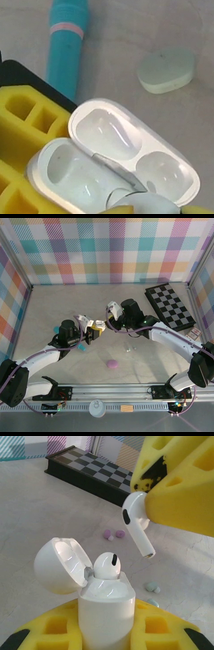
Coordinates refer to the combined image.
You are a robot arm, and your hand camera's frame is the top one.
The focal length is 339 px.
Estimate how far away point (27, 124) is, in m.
0.134
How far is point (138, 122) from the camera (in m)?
0.130
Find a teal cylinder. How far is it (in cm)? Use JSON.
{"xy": [66, 34], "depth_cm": 36.8}
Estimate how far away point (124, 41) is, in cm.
39.6
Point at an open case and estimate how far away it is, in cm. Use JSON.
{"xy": [107, 162], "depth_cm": 13.1}
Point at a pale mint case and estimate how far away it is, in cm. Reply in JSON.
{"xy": [167, 70], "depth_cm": 33.7}
